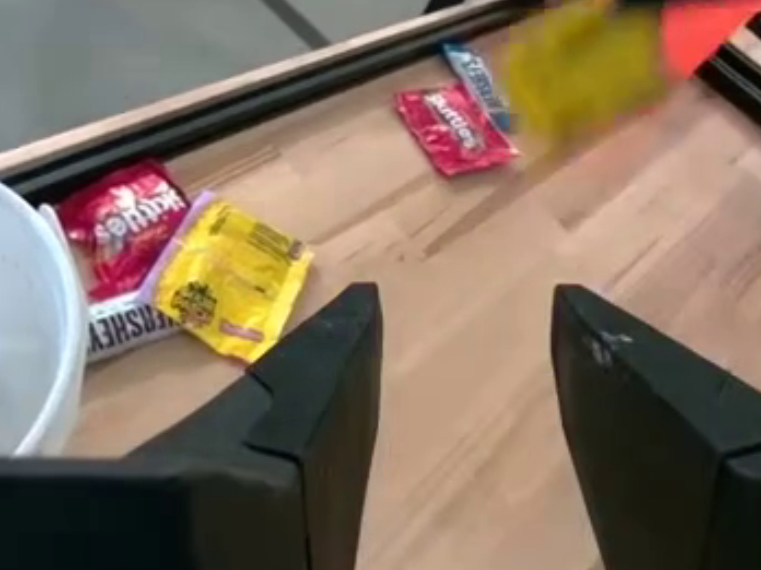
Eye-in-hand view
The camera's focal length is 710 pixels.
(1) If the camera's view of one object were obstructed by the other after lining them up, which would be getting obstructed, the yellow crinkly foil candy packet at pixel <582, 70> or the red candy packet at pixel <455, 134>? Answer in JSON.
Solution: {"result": "the red candy packet"}
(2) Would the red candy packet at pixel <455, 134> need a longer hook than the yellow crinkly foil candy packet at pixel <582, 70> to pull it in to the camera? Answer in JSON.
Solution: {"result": "yes"}
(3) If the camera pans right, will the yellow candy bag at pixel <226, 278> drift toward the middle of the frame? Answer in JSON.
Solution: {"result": "no"}
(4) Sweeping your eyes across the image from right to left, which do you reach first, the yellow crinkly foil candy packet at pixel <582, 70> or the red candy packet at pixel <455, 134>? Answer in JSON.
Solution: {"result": "the yellow crinkly foil candy packet"}
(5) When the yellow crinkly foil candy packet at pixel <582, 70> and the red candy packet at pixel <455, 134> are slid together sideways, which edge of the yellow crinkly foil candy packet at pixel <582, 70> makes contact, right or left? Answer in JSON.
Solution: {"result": "left"}
